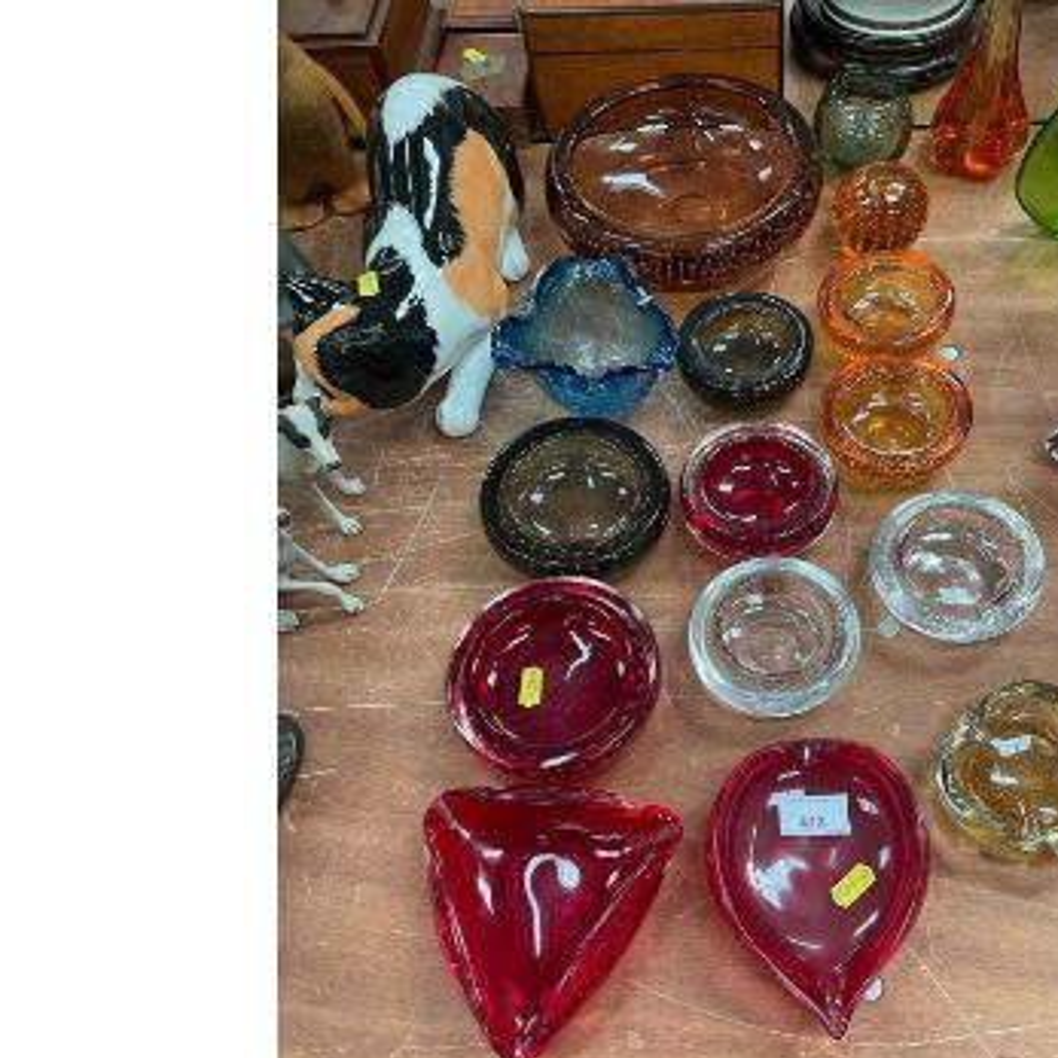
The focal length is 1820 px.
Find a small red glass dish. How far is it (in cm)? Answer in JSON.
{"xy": [818, 867], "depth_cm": 113.1}
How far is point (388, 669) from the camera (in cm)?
123.1
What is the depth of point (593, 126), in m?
1.44
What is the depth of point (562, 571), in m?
1.24
